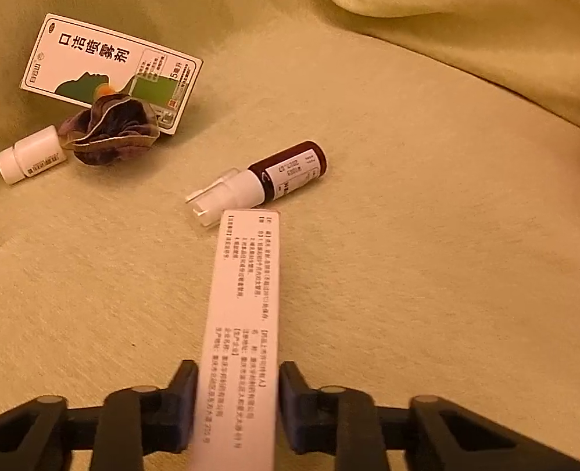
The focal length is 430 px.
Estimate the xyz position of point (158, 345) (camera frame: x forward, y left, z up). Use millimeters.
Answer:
(184, 57, -49)

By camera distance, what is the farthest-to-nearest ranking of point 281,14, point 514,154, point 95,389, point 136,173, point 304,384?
1. point 281,14
2. point 514,154
3. point 136,173
4. point 95,389
5. point 304,384

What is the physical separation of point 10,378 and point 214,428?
0.378 ft

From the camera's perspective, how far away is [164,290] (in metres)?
0.20

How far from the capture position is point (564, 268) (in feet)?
0.78

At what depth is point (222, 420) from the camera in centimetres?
11.9

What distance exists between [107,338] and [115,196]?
3.88 inches

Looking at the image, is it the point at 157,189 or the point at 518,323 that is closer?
the point at 518,323

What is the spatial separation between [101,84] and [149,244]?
115mm

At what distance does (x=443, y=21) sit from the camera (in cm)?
43.0

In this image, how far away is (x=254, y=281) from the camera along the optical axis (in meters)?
0.16

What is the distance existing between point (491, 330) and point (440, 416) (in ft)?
0.44

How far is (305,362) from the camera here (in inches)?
7.24

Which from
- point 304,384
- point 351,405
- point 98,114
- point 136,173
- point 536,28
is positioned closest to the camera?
point 351,405

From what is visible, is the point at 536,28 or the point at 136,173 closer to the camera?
the point at 136,173

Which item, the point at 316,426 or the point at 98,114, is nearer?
the point at 316,426

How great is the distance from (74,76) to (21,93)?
41 mm

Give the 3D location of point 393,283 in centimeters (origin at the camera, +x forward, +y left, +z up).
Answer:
(21.9, -5.3, -2.4)

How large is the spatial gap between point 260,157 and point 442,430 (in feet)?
0.75

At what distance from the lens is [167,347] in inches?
7.23

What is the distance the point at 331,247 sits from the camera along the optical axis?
0.763ft

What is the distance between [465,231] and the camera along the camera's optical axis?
0.824ft

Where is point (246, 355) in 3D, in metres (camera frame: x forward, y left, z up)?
(0.137, 0.014, -0.039)
